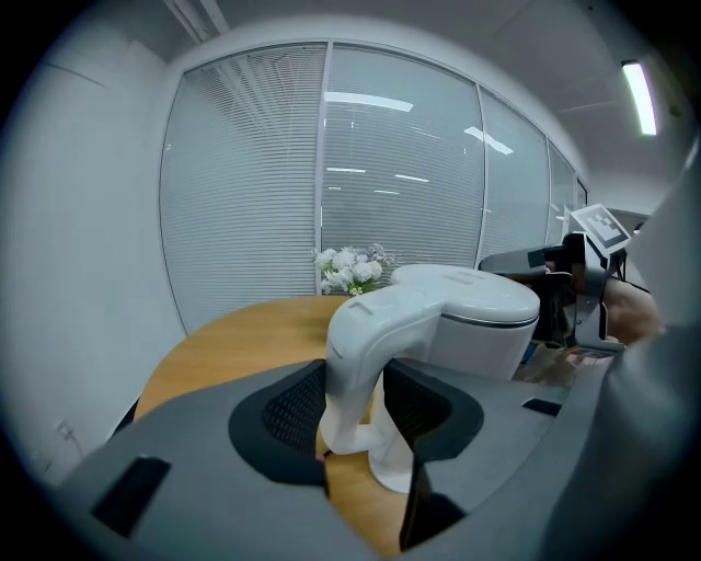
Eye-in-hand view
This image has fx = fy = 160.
From the look of it, the surface at (x=398, y=224) is 86.5 cm from the camera.
Ranking the surface at (x=411, y=238) and the surface at (x=346, y=178) by depth, the farther comes out as the surface at (x=411, y=238).
The distance from the surface at (x=275, y=240) to the surface at (x=218, y=248) is 33.9 cm.
